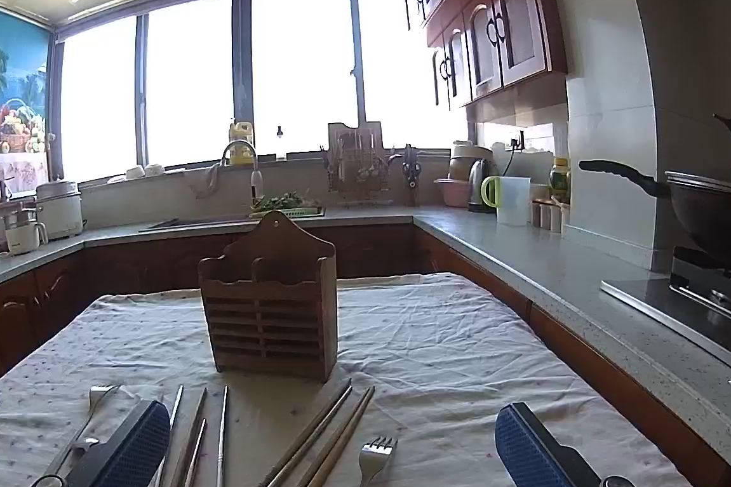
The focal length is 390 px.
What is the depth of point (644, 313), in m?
0.401
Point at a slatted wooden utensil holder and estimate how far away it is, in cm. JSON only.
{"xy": [270, 287], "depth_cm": 41.8}
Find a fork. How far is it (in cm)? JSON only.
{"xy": [376, 454], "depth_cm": 29.3}
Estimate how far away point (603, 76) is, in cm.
64.1
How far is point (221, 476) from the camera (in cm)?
28.6
